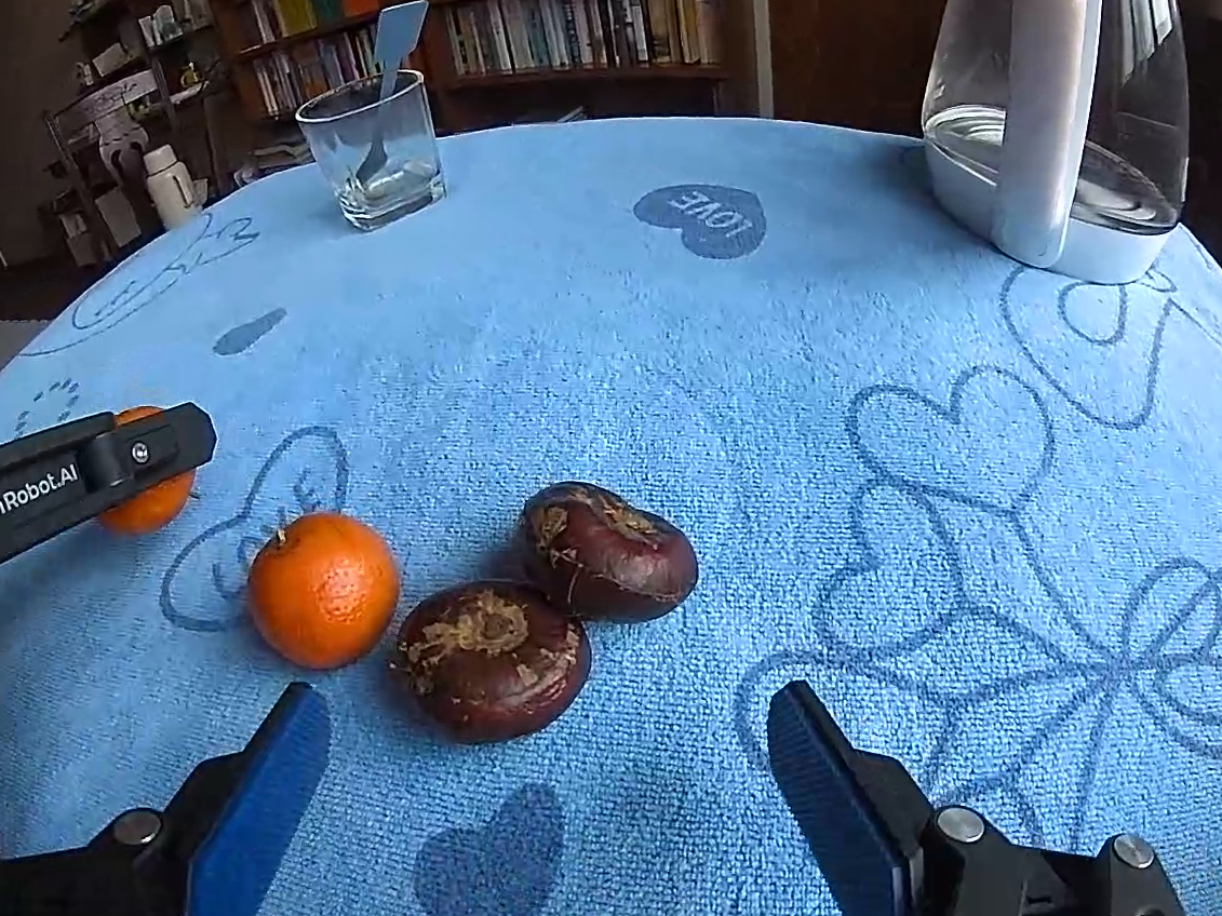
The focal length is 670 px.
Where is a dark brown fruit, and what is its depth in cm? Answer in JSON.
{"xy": [486, 655], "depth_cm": 13.5}
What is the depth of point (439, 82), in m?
1.55
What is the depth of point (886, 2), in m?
1.07
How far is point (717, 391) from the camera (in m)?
0.20
